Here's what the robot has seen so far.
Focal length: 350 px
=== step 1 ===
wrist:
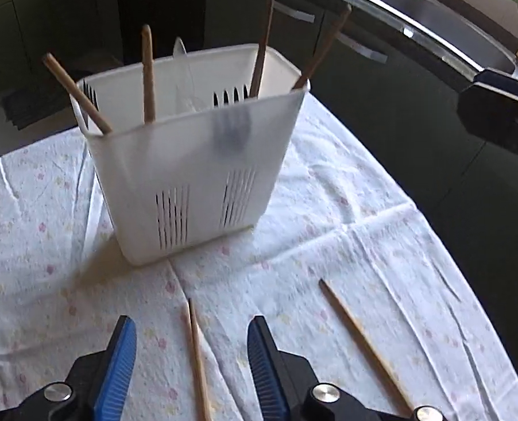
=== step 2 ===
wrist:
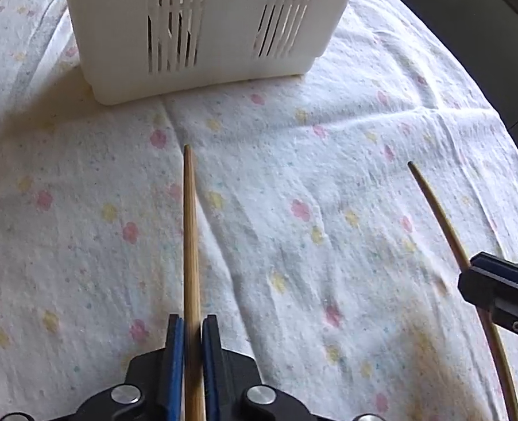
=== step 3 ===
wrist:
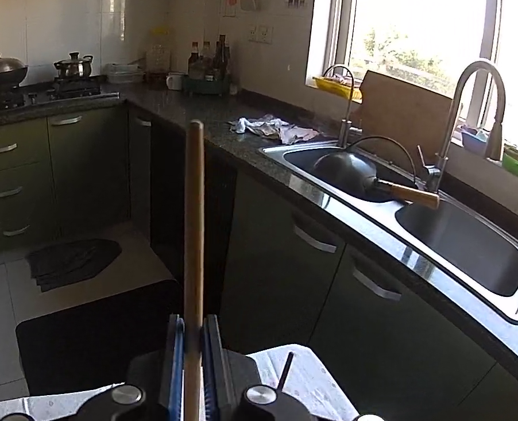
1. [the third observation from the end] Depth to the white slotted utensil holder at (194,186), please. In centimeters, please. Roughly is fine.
The white slotted utensil holder at (194,186) sits about 24 cm away.
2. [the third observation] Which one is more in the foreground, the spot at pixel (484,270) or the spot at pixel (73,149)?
Pretty sure it's the spot at pixel (484,270).
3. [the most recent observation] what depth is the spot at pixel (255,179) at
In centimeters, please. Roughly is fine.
Somewhere near 94 cm.
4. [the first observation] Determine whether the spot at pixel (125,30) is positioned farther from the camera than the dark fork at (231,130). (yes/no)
Yes
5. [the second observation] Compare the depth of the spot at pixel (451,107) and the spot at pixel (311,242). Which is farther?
The spot at pixel (451,107) is further.
